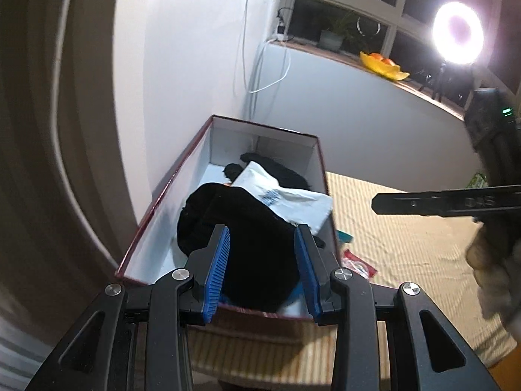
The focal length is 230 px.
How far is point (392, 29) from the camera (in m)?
1.089
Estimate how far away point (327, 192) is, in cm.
27.9
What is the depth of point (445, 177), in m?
0.820
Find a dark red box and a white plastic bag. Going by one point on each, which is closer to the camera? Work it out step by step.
Dark red box: at (164, 194), depth ≈ 22.0 cm
White plastic bag: at (285, 199), depth ≈ 24.9 cm
Compare the depths: 22.0 < 24.9
Answer: dark red box
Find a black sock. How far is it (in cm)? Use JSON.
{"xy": [244, 233], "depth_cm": 21.7}
